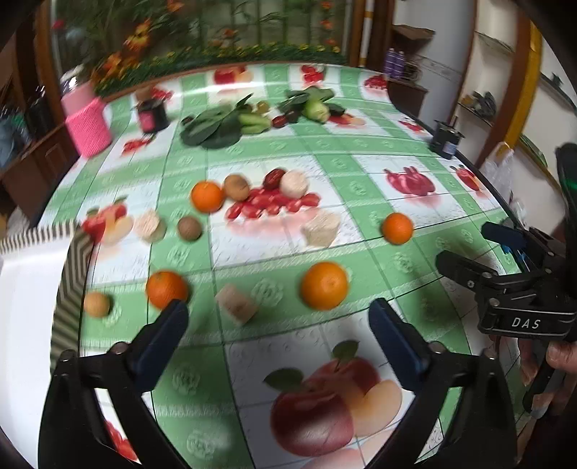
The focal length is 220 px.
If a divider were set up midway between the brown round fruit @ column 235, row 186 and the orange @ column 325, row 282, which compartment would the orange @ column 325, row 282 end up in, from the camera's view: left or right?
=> right
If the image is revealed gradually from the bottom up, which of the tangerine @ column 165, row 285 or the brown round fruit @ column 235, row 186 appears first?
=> the tangerine
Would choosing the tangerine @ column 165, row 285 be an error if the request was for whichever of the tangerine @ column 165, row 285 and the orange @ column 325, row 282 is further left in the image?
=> no
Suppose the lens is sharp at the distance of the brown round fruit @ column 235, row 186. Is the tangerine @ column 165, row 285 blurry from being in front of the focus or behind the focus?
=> in front of the focus
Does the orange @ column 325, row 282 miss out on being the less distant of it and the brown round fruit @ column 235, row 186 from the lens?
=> no
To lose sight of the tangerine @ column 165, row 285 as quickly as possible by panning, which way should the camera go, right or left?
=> right
